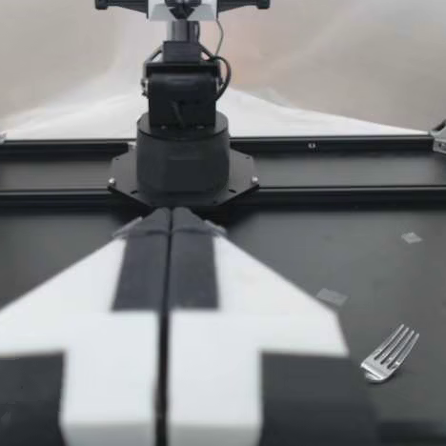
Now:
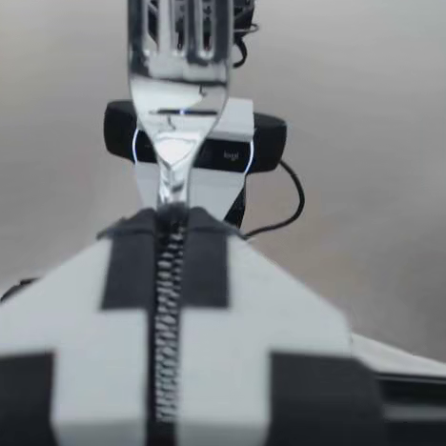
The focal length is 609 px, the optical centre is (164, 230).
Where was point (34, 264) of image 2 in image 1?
[75, 80]
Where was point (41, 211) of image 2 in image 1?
[76, 34]
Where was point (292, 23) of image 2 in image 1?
out of view
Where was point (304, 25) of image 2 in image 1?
out of view
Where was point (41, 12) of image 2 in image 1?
out of view
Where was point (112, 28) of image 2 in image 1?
out of view
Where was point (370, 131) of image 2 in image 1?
out of view
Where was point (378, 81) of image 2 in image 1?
out of view
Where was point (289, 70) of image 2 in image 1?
out of view
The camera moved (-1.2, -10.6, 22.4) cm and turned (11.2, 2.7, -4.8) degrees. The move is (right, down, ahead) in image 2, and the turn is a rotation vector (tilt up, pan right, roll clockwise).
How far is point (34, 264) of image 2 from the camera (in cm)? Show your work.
In image 1: (75, 80)
Lens distortion: small
With the camera's turn undone = (75, 80) rotated by (-11.2, -2.7, 4.8) degrees = (56, 193)
Shift in y = 193 - 264 = -71 px
Pixels from centre = 193 - 230 = -37 px
Depth = (focal length * move down - pixels from centre * move ahead) / shift = (609 * (-10.6) - (-37) * 22.4) / (-71) = (-6455.4 - (-828.8)) / (-71) = -5626.6 / (-71) = 79.2 cm
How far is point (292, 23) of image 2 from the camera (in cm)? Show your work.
In image 1: out of view, so can't triangulate
Depth by eye ≈ 72.0 cm
